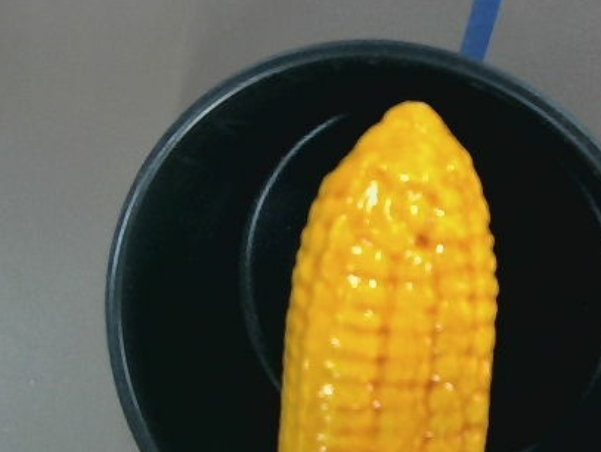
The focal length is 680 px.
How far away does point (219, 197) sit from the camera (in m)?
0.276

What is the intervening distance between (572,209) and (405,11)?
10.2 centimetres

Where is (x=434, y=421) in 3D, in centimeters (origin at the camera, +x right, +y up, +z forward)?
(3.3, -4.7, 16.7)

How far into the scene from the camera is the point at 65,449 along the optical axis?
36.3 centimetres

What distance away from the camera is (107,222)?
33.6 centimetres

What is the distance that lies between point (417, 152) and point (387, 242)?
0.024 meters

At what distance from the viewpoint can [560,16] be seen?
25.2cm

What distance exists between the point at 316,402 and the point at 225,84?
0.099 metres

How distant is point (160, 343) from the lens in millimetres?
255

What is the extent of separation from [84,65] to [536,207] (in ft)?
0.722

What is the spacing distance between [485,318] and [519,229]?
0.105 metres

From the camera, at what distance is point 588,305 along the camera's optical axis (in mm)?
260

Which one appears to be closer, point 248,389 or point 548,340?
point 548,340

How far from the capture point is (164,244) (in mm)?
252

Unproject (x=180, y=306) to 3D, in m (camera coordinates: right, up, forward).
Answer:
(-0.047, -0.031, 0.268)

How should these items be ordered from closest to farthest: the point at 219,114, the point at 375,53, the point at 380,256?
the point at 380,256, the point at 375,53, the point at 219,114

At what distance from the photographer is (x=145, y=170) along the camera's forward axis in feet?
0.736

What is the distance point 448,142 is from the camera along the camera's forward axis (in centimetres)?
17.5

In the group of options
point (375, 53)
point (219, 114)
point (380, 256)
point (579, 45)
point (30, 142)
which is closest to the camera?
point (380, 256)

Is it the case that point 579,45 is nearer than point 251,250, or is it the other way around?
point 579,45

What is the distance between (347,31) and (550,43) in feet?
0.264

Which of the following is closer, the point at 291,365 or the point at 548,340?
the point at 291,365

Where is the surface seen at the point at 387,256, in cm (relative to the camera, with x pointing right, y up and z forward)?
(2.1, -0.7, 16.3)
